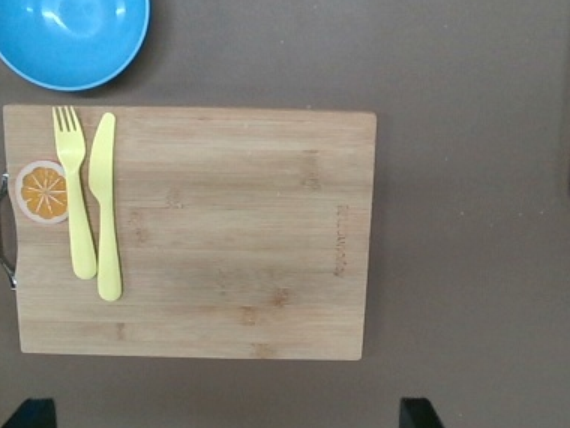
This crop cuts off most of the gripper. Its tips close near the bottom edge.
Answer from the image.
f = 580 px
Distance, please: fingertips to the orange near x=39, y=183.

40.9 centimetres.

